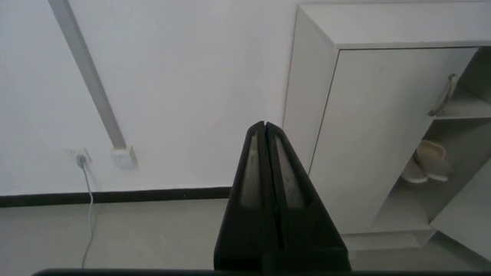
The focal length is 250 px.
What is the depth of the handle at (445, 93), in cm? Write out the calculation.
Actual size ≈ 8.6 cm
Edges: (433, 116), (456, 75)
Size in pixels = √((456 − 433)² + (116 − 75)²) = 47 px
Distance = focal length × actual size / size in pixels = 250 × 8.6 / 47 = 45.7 cm
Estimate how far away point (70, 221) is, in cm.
104.3
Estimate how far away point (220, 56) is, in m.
0.706
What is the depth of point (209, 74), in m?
0.740
